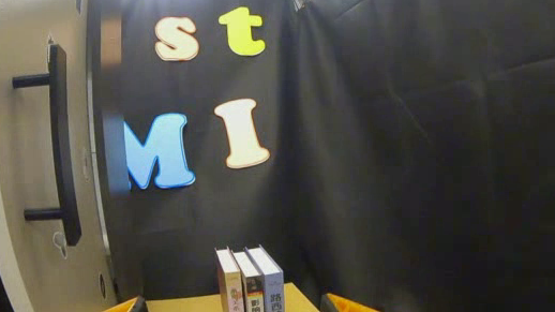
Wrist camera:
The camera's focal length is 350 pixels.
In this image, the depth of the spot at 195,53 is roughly 1.213 m.
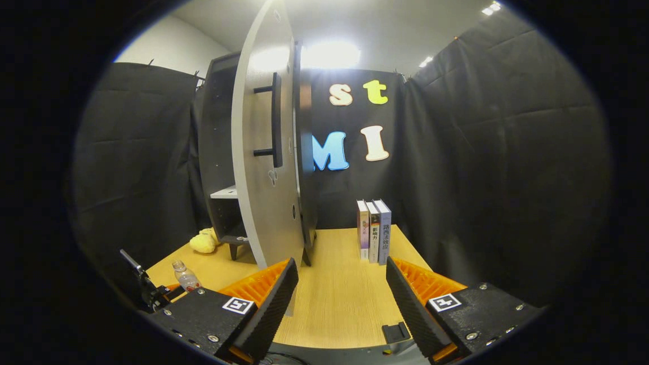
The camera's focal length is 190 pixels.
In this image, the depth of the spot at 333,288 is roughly 0.511 m.
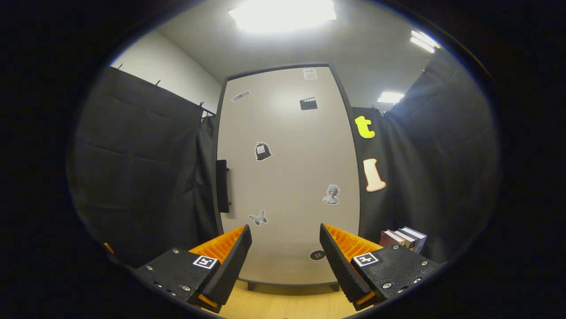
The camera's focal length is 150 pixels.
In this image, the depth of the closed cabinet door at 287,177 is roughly 0.336 m.
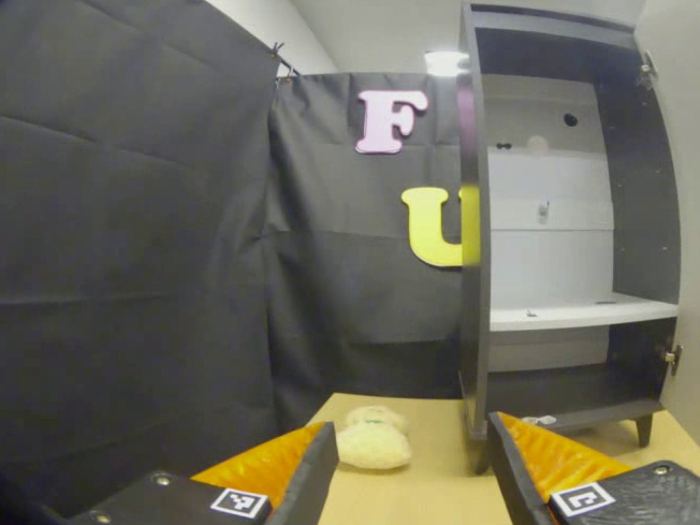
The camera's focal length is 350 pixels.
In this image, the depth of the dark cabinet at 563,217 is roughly 0.759 m.
